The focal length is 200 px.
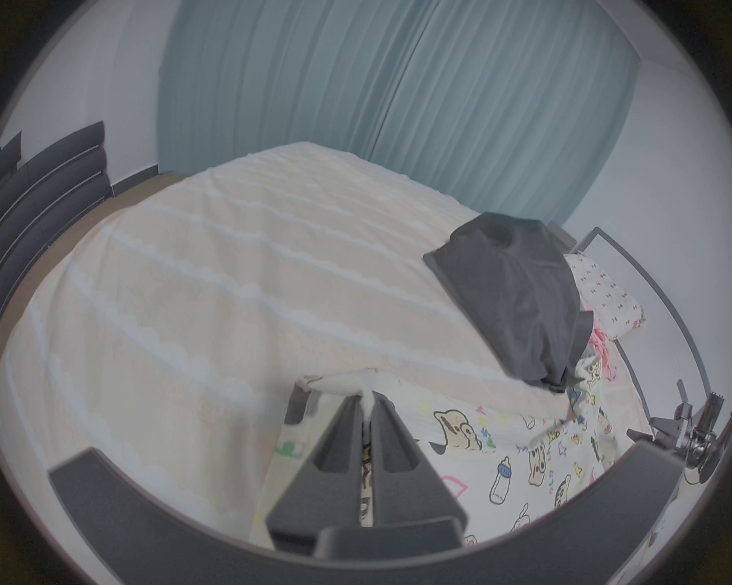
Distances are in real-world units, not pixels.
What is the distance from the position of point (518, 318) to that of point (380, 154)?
1.198 metres

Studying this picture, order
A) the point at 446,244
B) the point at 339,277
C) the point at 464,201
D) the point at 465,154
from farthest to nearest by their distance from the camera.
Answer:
the point at 464,201 > the point at 465,154 > the point at 446,244 > the point at 339,277

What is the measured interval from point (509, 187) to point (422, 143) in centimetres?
70.3

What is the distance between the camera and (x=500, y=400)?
0.548ft

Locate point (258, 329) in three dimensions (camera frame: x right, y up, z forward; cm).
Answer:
(-8.2, -2.9, 14.0)

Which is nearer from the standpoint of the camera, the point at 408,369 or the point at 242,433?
the point at 242,433

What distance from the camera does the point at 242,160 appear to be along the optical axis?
39.7 centimetres

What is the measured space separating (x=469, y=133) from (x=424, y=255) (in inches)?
47.29

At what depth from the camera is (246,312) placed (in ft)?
0.476

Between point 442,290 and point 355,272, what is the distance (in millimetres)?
126

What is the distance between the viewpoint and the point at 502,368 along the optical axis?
20.0 cm

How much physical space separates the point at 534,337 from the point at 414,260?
0.646ft

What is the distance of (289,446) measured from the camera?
0.299ft

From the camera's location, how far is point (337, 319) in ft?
0.576

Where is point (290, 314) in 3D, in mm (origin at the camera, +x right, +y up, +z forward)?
(-63, -19, 161)

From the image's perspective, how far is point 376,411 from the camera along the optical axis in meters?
0.073

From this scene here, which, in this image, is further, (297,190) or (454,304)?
(297,190)

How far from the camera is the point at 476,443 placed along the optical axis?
111 millimetres

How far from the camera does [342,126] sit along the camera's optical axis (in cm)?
93.5

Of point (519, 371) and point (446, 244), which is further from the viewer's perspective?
point (446, 244)

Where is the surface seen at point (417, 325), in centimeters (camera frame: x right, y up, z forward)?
(5.6, -3.5, 20.4)

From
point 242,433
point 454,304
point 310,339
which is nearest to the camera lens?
point 242,433

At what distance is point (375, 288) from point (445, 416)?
145 mm
